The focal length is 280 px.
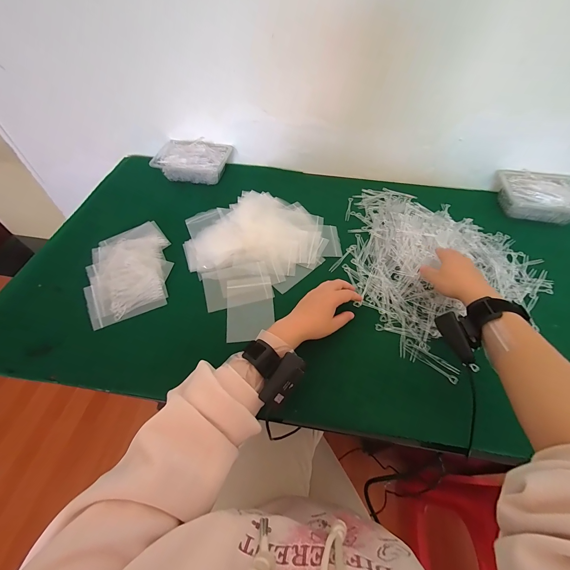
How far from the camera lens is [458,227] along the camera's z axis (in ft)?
1.93

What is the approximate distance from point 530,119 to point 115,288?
89.2 cm

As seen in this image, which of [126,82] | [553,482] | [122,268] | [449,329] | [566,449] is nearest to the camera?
[553,482]

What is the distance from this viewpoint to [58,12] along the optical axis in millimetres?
718

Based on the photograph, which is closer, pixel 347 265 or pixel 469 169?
pixel 347 265

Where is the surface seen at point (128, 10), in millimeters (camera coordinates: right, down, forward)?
(-449, -788, 800)

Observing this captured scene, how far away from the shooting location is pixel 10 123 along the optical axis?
0.78 metres

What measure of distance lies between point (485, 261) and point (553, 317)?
0.24m

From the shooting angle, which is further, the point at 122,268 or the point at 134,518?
the point at 122,268

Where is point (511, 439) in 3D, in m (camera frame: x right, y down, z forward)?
(0.307, 0.210, 0.377)

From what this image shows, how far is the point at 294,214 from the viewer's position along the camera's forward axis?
2.013ft

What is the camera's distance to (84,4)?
741 mm

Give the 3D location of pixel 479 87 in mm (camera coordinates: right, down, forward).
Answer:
(393, -399, 562)

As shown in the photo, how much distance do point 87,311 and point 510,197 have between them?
0.87m

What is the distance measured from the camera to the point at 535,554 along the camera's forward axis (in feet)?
0.63

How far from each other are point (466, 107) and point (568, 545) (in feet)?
2.34

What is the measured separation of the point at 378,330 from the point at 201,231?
39.8 centimetres

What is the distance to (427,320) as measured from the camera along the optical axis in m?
0.47

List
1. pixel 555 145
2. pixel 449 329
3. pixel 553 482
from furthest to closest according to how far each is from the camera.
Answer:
pixel 555 145 > pixel 449 329 > pixel 553 482

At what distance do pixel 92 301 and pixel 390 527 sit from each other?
989 mm

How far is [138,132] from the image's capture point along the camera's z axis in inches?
43.35

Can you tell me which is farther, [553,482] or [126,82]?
[126,82]

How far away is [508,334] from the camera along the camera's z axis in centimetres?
33.0
